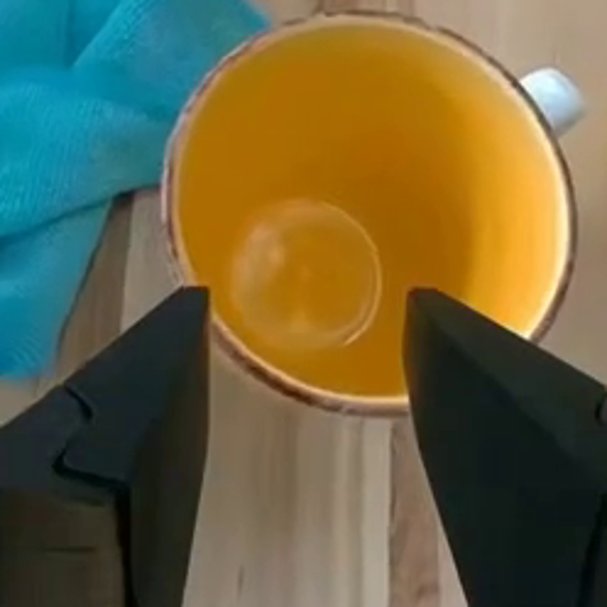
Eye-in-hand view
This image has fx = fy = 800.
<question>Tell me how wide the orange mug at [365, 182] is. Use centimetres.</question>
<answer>8.7cm</answer>
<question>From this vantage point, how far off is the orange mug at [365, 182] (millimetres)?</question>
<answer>213mm</answer>
